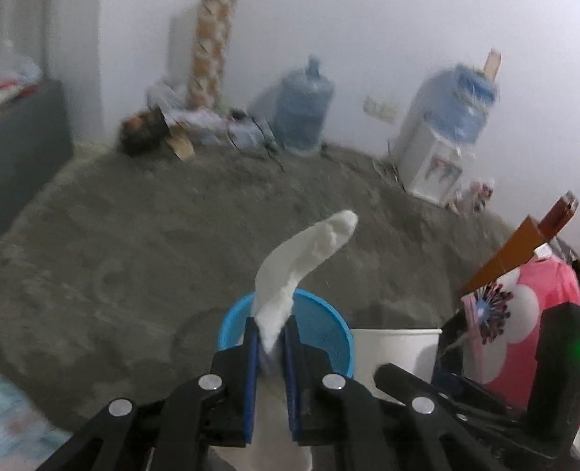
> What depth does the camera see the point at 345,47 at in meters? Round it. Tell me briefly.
1.2 m, roughly.
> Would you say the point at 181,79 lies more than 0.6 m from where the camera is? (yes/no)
Yes
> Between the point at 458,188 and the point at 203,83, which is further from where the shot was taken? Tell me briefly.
I'd go with the point at 458,188.
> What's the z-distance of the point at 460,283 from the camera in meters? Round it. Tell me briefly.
The camera is 1.1 m from the point at 460,283.
